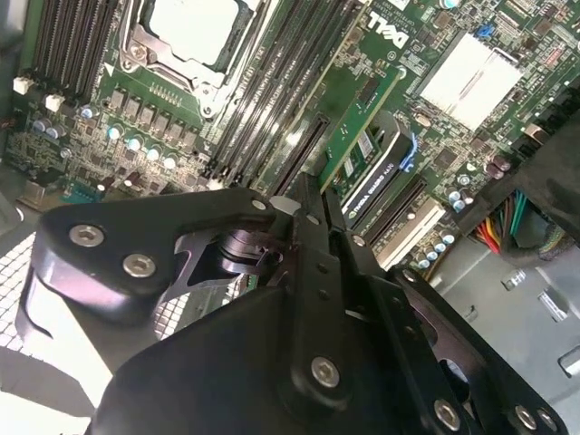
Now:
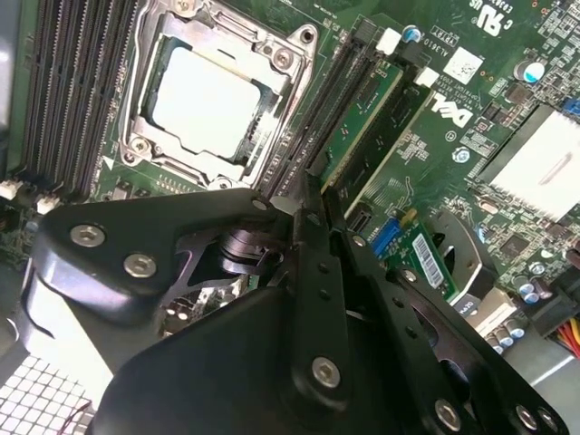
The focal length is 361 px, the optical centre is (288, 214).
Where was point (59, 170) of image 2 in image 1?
[65, 73]
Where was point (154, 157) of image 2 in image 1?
[149, 63]
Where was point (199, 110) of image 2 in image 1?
[188, 20]
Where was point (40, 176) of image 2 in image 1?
[48, 77]
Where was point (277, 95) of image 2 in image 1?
[253, 11]
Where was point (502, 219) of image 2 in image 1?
[435, 133]
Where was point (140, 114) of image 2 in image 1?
[138, 22]
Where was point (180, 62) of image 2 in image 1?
out of view
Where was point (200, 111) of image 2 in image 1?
[189, 21]
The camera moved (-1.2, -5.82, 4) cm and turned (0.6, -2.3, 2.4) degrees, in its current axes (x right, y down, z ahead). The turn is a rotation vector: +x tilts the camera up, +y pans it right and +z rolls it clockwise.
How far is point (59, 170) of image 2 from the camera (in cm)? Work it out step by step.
Same point in image 1: (65, 73)
Lens distortion: small
Corrected for the turn = (65, 73) rotated by (-0.6, 2.3, -2.4) degrees = (80, 89)
Parallax in y = 89 - 170 = -81 px
Pixels from centre = 89 - 214 = -125 px
Depth = (focal length * move down - pixels from centre * move ahead) / parallax = (361 * (-5.82) - (-125) * 4) / (-81) = (-2101.02 - (-500)) / (-81) = -1601.02 / (-81) = 19.8 cm
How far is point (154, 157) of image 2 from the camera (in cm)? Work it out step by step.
Same point in image 1: (149, 63)
Lens distortion: small
Corrected for the turn = (149, 63) rotated by (-0.6, 2.3, -2.4) degrees = (160, 75)
Parallax in y = 75 - 157 = -82 px
Pixels from centre = 75 - 214 = -139 px
Depth = (focal length * move down - pixels from centre * move ahead) / parallax = (361 * (-5.82) - (-139) * 4) / (-82) = (-2101.02 - (-556)) / (-82) = -1545.02 / (-82) = 18.8 cm
